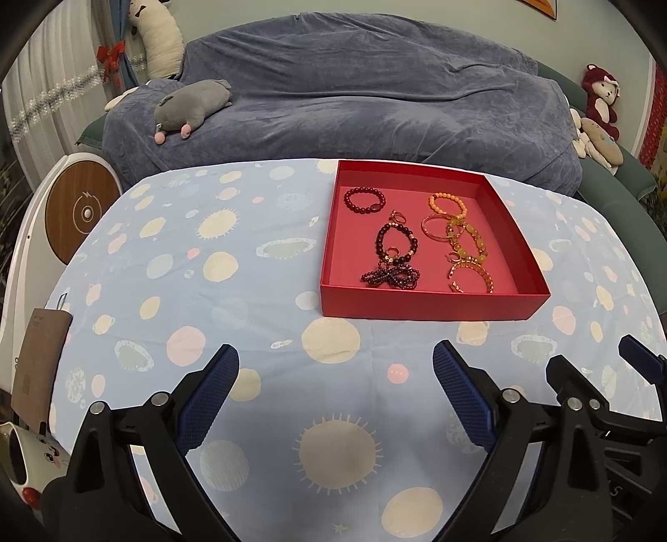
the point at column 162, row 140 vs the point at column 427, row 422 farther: the point at column 162, row 140
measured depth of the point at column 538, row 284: 21.7 centimeters
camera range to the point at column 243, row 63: 95.6 centimeters
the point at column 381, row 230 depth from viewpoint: 31.7 centimeters
